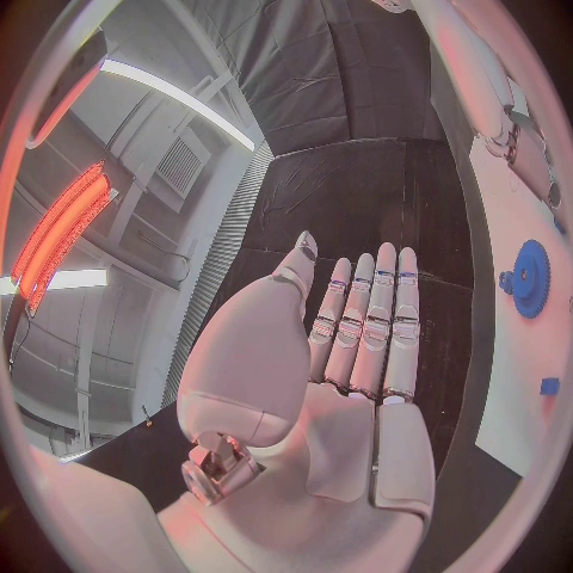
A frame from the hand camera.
> Distance of the point at [161, 402] from the lens? Use centimetres. Answer in JSON.
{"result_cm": 123}
> Depth check: is the point at [177, 375] in front of the point at [198, 188] from the camera's point of view? Answer in JSON.
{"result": true}
> What's the depth of the point at [165, 382] in this frame? Use centimetres. Answer in JSON.
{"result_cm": 127}
> Depth to the point at [308, 127], please. Use centimetres. Answer in JSON.
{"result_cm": 97}
> please estimate depth for the point at [216, 226]
Use centimetres. Answer in JSON.
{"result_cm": 150}
